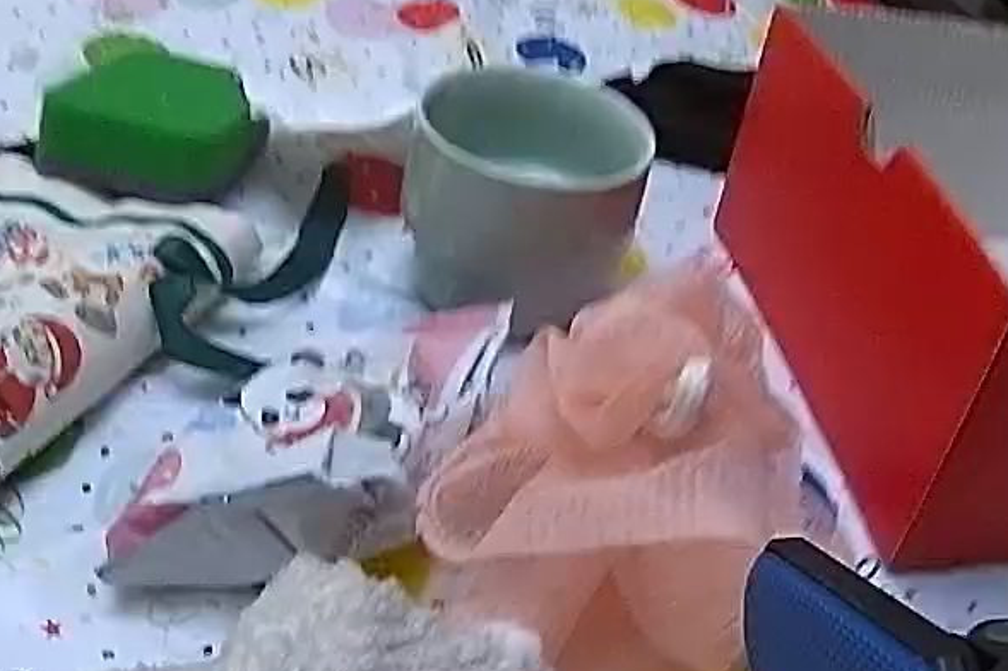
If this image were projected onto a see-through screen, is the green sponge on the left or right for viewers on the projector's side?
Left

From the middle of the image, which direction, left or right, should a sideways sweep go so that it meets the green sponge on its way to the border?
Left

